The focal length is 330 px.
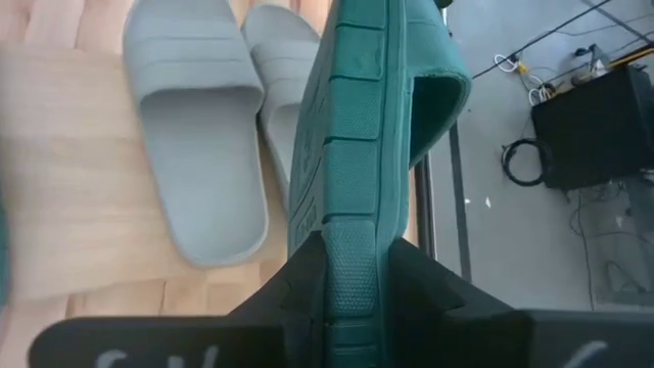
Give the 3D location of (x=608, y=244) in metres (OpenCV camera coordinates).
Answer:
(2.040, 0.424, 2.349)

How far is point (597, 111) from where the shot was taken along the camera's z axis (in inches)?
75.62

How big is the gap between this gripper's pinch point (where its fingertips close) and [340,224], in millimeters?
18

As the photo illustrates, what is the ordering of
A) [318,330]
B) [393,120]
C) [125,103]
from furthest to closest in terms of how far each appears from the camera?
[125,103], [393,120], [318,330]

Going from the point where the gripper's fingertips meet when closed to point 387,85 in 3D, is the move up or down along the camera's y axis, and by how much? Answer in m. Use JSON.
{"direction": "up", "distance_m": 0.053}

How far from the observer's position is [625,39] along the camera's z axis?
3.128m

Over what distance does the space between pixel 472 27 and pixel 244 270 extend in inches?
97.80

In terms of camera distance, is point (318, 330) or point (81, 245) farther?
point (81, 245)

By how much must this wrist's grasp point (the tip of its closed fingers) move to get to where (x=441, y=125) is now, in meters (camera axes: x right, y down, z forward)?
(0.043, -0.046, 0.042)

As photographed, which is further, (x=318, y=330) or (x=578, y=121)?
(x=578, y=121)

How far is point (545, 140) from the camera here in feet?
7.145

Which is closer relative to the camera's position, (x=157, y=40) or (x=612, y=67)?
(x=157, y=40)

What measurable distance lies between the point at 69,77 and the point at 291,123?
18.1 centimetres

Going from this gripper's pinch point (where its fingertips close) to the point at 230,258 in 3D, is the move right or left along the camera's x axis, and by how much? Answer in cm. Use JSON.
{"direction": "left", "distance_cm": 8.5}

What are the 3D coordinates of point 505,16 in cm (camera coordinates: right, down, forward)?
(138.4, -129.5, 250.7)

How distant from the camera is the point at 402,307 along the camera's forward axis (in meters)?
0.081

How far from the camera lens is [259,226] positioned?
272 millimetres

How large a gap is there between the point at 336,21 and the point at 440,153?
183.1 centimetres

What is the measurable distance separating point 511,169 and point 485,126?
0.309 m

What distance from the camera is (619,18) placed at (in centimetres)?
317.6

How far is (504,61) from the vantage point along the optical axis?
234.7 centimetres

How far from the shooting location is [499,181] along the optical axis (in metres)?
2.006

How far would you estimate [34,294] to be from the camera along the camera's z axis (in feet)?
0.737

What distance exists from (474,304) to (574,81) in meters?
3.065

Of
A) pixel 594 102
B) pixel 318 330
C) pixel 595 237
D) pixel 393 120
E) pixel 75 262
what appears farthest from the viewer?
pixel 595 237

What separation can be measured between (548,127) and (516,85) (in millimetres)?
382

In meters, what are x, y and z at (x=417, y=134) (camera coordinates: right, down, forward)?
(0.045, -0.025, 0.160)
